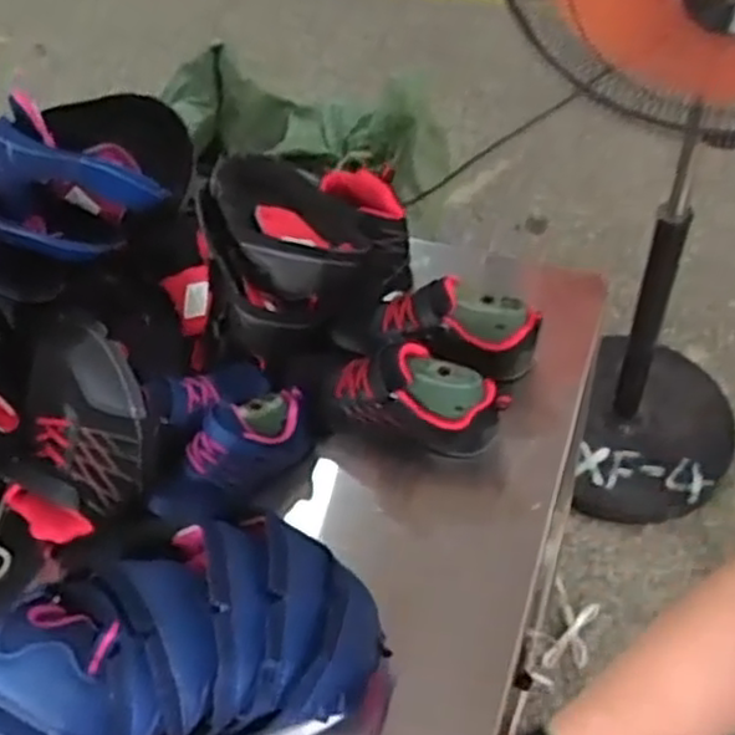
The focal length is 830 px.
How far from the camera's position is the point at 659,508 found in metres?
1.491

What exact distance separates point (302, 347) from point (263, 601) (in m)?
0.283

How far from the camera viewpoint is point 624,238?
192.7 cm

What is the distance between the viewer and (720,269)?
6.127 feet

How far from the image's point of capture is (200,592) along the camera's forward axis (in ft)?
1.795

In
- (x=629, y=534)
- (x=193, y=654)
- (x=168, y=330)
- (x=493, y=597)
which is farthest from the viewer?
(x=629, y=534)

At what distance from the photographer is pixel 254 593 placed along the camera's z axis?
1.785 ft

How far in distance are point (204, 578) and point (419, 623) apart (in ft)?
0.603

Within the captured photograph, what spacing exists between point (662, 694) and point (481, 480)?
36.8 cm

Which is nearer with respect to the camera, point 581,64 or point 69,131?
point 69,131

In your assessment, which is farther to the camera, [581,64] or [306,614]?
[581,64]

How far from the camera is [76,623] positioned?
0.496m

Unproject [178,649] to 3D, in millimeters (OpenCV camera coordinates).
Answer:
(-117, 175, 523)

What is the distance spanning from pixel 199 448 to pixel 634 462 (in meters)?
1.047

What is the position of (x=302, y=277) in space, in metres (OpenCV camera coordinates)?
(-0.059, -0.081, 0.756)

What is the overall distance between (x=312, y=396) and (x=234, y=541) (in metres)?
0.225

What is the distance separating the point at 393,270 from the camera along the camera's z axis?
86.5 cm

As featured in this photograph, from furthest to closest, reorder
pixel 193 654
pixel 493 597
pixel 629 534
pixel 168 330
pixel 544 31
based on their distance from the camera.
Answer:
pixel 629 534 → pixel 544 31 → pixel 168 330 → pixel 493 597 → pixel 193 654

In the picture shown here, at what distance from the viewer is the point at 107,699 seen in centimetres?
49.5

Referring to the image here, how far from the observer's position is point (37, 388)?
71.0 centimetres

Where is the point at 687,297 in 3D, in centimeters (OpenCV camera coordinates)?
(70.1, -15.3, 181.0)

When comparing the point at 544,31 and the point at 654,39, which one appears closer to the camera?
the point at 654,39

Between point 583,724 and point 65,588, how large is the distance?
32.9 cm
